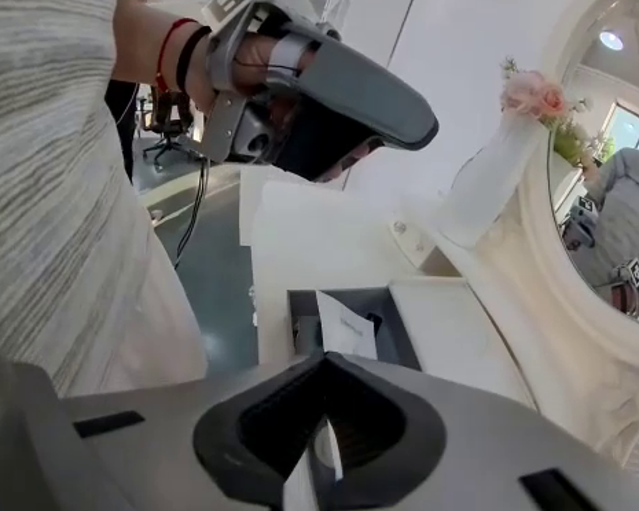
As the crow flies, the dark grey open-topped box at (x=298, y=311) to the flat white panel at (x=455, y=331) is 184 mm.
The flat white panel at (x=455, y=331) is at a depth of 201 mm.
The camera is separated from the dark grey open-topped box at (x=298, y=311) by 242 mm.
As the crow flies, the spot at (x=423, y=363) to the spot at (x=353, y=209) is 400 mm.
